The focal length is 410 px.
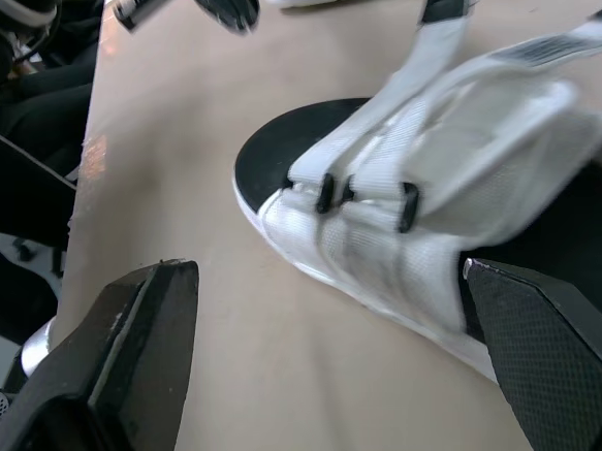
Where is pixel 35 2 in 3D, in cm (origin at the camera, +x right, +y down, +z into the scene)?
(-17.9, -15.1, 26.8)

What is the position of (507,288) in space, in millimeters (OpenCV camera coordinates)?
(43, 13, 84)

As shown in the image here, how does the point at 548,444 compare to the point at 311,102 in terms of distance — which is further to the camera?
the point at 311,102

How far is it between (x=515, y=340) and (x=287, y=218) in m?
0.104

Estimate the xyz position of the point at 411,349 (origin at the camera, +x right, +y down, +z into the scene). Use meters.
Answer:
(0.042, 0.047, 0.154)

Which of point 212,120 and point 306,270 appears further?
point 212,120

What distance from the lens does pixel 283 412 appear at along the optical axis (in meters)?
0.155

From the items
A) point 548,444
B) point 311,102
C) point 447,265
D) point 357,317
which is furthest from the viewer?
point 311,102

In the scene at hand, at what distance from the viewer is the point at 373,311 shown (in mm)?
168

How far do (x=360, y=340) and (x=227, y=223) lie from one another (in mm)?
107

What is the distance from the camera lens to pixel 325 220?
0.149 meters

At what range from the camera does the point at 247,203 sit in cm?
19.7

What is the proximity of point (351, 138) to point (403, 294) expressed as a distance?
57 mm

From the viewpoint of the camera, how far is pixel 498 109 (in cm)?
13.4

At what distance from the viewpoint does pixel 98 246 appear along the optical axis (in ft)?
0.850

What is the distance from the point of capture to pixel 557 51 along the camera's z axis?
0.501ft

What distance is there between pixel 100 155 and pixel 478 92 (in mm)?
295

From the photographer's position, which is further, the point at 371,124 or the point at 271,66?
the point at 271,66

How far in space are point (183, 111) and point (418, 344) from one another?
10.26 inches

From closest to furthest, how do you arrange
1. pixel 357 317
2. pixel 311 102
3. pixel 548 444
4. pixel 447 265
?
1. pixel 548 444
2. pixel 447 265
3. pixel 357 317
4. pixel 311 102

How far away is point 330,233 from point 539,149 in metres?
0.075

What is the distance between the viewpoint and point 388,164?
0.124 m

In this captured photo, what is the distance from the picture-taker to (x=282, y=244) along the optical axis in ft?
0.614
